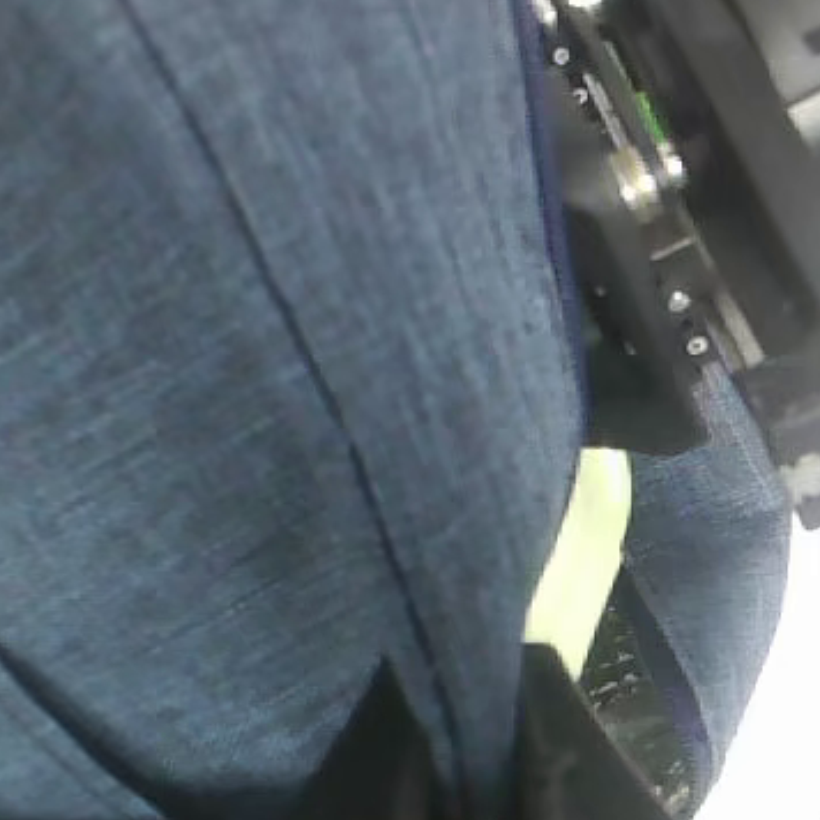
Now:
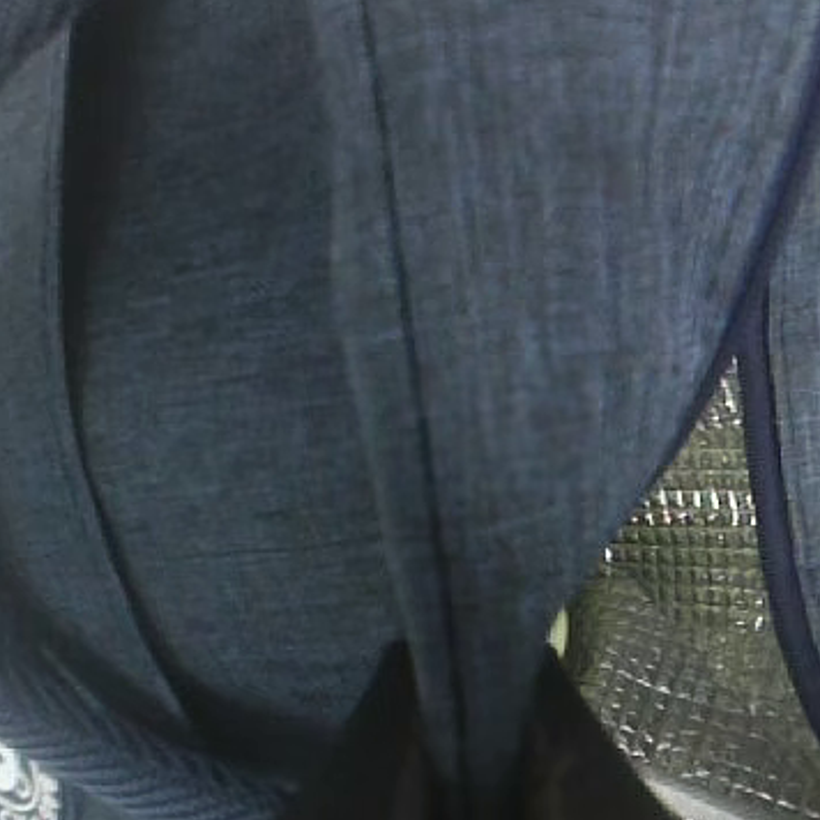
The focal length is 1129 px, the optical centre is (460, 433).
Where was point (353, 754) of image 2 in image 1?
on the gripper
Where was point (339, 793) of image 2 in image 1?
on the gripper
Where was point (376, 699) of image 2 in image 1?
on the gripper
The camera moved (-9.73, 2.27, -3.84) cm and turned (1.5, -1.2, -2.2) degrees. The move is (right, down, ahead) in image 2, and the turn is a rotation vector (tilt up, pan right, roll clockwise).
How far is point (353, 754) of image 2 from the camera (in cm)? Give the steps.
In image 1: it moves with the camera, so can't triangulate
Depth ≈ 9.3 cm
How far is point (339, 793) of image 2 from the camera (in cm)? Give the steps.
In image 1: it moves with the camera, so can't triangulate
Depth ≈ 8.7 cm
